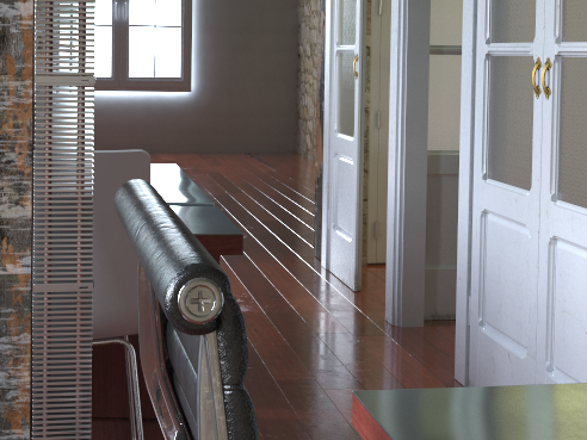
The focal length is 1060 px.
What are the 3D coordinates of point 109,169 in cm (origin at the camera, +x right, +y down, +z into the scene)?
(-42, -11, 237)

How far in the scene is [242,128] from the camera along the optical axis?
11880 millimetres

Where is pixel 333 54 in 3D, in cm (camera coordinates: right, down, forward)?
(21, -86, 545)

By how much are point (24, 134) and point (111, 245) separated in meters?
0.52

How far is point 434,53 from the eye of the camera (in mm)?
4506

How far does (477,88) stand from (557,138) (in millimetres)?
574

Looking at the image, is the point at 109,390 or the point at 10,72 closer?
the point at 10,72

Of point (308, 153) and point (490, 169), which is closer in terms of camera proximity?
point (490, 169)

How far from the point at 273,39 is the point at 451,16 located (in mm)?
7439

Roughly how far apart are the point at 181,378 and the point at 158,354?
0.35ft

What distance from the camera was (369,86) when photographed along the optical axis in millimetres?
5678

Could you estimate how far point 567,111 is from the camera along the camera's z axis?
3011mm

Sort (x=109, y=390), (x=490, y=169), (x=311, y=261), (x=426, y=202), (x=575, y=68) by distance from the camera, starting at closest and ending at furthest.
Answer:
1. (x=575, y=68)
2. (x=109, y=390)
3. (x=490, y=169)
4. (x=426, y=202)
5. (x=311, y=261)

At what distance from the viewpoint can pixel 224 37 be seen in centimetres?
1167

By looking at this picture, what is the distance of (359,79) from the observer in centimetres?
501

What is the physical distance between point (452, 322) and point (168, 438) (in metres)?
3.70

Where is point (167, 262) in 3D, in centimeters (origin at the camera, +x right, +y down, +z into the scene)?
(-8, 3, 65)

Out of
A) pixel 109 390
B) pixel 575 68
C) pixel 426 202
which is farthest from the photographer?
pixel 426 202

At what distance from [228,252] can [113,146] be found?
8.98 metres

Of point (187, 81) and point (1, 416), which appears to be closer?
point (1, 416)

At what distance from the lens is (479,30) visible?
11.7 ft

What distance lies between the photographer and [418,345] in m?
4.29

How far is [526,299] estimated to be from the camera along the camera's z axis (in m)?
3.32
